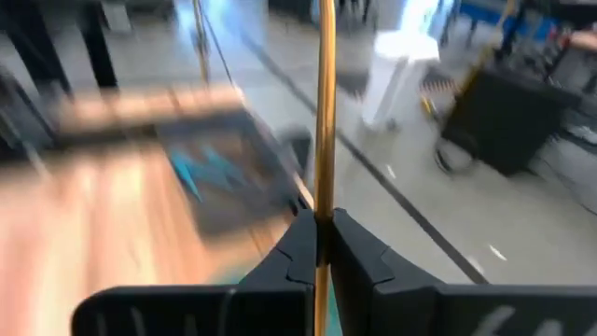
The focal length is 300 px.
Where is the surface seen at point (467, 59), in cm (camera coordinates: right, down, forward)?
(220.5, -141.4, 383.4)

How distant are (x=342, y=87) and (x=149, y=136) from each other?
2.458 meters

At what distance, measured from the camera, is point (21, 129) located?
43.2 cm

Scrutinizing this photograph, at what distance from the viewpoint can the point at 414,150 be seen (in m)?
2.101

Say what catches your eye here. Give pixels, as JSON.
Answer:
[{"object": "gold fork", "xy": [323, 113]}]

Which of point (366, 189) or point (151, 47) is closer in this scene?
point (366, 189)

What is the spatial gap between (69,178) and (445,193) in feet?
6.000

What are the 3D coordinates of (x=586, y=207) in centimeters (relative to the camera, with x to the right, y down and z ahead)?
(179.7, 23.5, 184.8)

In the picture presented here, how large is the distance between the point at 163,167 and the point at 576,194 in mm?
2506

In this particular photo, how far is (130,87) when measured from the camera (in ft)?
7.792

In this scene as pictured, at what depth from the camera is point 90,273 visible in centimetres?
32.4

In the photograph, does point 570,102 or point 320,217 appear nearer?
point 320,217

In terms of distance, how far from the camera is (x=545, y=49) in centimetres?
329.3

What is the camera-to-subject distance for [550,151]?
7.246 ft

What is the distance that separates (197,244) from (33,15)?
2.417 ft

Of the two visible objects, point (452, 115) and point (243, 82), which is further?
point (243, 82)

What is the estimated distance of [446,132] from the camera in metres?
2.127

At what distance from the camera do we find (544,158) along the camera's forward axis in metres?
2.150
